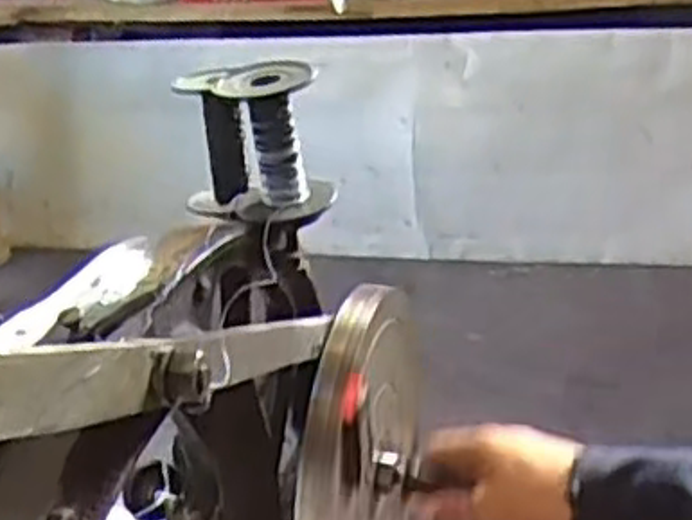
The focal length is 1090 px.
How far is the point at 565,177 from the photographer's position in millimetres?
1615

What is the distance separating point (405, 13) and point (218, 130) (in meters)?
1.177

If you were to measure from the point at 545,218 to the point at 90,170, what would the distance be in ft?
2.382

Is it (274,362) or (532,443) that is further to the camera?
(532,443)

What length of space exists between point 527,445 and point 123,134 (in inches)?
48.97

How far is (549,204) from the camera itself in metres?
1.676

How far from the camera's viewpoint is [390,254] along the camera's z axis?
1.867 meters

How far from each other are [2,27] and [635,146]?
0.978 metres

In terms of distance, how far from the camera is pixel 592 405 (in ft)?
4.730

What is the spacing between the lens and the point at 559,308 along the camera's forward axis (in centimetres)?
166.5

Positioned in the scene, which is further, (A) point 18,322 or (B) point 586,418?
(B) point 586,418

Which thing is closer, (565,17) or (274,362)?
(274,362)

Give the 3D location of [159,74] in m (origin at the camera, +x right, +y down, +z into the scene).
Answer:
(-0.277, -0.275, 1.591)

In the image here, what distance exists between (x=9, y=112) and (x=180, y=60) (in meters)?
0.286

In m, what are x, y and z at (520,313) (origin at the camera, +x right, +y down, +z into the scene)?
(0.254, 0.079, 1.653)

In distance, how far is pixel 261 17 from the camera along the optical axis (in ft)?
5.241

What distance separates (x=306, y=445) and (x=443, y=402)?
3.076ft

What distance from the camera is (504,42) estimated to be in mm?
1566

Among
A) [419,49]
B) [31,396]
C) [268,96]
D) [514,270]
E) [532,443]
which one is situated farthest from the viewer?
[514,270]

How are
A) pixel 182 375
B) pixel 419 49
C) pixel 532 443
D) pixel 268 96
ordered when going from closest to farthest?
1. pixel 182 375
2. pixel 268 96
3. pixel 532 443
4. pixel 419 49

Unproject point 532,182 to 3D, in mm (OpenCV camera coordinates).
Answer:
(272, -115, 1643)

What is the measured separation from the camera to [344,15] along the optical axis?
1593 millimetres

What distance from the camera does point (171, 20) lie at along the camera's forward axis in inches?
63.87
